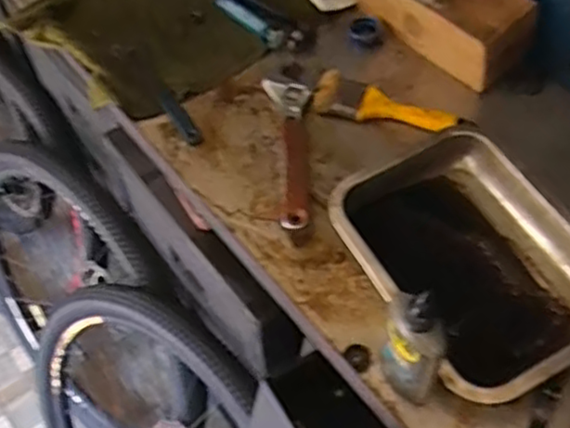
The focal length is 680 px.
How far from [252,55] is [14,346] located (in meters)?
1.045

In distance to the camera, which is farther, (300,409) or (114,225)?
(114,225)

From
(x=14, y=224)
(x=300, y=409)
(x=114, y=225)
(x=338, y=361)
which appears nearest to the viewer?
(x=338, y=361)

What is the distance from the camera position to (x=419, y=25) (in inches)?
30.73

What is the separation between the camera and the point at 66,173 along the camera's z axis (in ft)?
4.196

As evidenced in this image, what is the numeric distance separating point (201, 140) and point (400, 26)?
28.4 cm

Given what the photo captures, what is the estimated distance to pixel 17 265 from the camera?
142.4 cm

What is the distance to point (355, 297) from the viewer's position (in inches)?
25.03

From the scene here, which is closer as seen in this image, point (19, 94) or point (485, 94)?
point (485, 94)

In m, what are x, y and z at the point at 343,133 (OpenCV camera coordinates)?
(0.066, -0.090, 0.758)

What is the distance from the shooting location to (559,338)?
0.586 metres

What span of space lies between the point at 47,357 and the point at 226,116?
63.6 cm

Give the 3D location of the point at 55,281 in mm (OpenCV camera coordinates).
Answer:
(-498, 147, 1484)

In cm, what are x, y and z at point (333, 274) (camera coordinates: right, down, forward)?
(4.7, 5.8, 65.0)

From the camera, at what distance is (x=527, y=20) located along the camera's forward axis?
73.9cm

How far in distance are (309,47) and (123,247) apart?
19.08 inches

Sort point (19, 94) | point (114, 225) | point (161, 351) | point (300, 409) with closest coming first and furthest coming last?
point (300, 409), point (114, 225), point (19, 94), point (161, 351)

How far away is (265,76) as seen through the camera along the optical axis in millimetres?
811

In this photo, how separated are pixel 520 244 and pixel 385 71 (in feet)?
0.886

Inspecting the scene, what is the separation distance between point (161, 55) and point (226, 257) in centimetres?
26.4

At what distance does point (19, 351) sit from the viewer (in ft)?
5.076

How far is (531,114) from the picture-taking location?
780mm

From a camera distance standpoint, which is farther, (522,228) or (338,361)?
(522,228)
